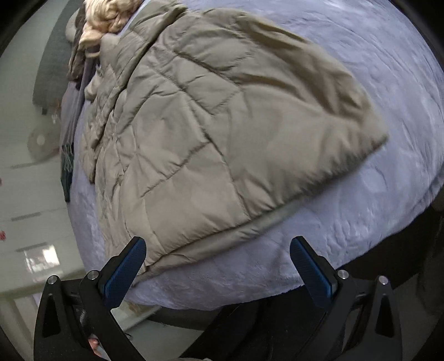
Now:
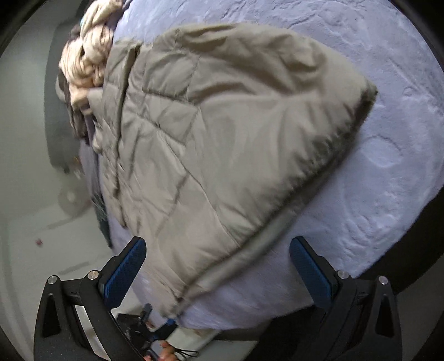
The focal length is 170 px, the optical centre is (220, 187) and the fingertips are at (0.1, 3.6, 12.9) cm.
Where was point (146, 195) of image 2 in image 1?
[143, 153]
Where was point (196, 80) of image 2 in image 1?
[247, 65]
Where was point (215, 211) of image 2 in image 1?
[233, 183]
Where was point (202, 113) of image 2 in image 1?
[244, 94]
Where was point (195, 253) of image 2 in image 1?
[198, 220]
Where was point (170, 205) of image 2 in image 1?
[173, 168]
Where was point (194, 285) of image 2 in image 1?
[174, 254]
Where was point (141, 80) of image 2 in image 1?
[176, 41]
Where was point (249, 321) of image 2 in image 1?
[211, 303]
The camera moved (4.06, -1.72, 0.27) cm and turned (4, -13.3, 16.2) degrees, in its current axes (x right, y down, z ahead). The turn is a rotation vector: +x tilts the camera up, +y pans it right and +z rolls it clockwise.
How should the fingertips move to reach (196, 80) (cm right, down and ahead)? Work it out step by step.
Match in image 1: (247, 65)
Lens distortion: large, but it has little effect on this depth
Without the rotation = (247, 65) rotated by (-4, 13.3, -16.2) degrees = (252, 70)
Parallax in x = 252 - 196 = 56 px
Pixels from centre = 252 - 220 = 32 px
Depth = (focal length · move right - pixels from centre · move ahead) / parallax = (170 · 4.06 - 32 · 0.27) / 56 = (690.2 - 8.64) / 56 = 681.56 / 56 = 12.2 cm
Right of the camera ≈ -2.0 cm
Down from the camera ≈ -9.0 cm
Offset = (right, down, depth) - fingertips = (-2.0, -9.0, 12.2) - (0.1, 3.6, 12.9) = (-2.1, -12.6, -0.7) cm
Would closing now pinch that exact spot? no
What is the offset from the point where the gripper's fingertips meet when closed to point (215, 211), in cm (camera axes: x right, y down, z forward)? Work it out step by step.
Match in image 1: (233, 183)
Lens distortion: small
Without the rotation = (233, 183) rotated by (-4, 13.3, -16.2) degrees = (274, 185)
Parallax in x = 274 - 215 = 59 px
Pixels from centre = 274 - 220 = 54 px
Depth = (focal length · move right - pixels from centre · move ahead) / parallax = (170 · 4.06 - 54 · 0.27) / 59 = (690.2 - 14.58) / 59 = 675.62 / 59 = 11.5 cm
Right of the camera = (x - centre x) · depth / focal length = (215 - 220) · 11.5 / 170 = -0.3 cm
Down from the camera = (y - centre y) · depth / focal length = (211 - 187) · 11.5 / 170 = 1.6 cm
Offset = (right, down, depth) - fingertips = (-0.3, 1.6, 11.5) - (0.1, 3.6, 12.9) = (-0.4, -2.0, -1.4) cm
Would closing now pinch that exact spot? no
